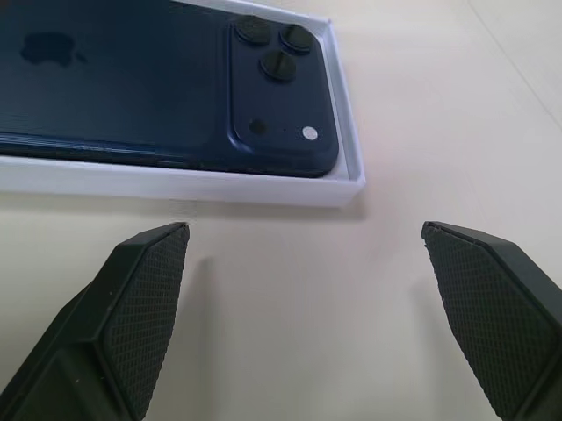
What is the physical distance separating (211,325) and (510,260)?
79mm

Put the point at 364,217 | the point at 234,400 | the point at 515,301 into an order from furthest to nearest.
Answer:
the point at 364,217
the point at 234,400
the point at 515,301

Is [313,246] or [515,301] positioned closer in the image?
[515,301]

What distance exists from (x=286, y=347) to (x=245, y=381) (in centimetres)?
1.6

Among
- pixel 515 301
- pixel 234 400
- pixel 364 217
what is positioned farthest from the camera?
pixel 364 217

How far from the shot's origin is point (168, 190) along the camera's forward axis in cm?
11.3

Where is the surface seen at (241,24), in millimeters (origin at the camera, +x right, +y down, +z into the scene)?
(-15, -78, 144)

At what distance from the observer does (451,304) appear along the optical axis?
85 mm

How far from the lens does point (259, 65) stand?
0.140 meters

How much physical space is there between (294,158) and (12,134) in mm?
85

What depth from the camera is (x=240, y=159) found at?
0.118 meters

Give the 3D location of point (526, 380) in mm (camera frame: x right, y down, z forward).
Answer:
(44, 30, 61)

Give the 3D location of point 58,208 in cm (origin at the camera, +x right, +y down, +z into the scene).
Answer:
(-6.7, -0.1, 10.5)

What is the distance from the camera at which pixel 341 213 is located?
0.136 metres

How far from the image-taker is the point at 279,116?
0.131 m

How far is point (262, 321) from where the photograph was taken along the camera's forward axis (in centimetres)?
10.9

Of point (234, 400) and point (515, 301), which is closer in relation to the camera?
point (515, 301)

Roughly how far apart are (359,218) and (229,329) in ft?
0.213

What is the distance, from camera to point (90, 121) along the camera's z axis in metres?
0.104

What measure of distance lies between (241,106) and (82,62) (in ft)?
0.177

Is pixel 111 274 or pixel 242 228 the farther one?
pixel 242 228

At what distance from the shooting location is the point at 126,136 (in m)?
0.106

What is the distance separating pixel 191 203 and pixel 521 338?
0.319 feet
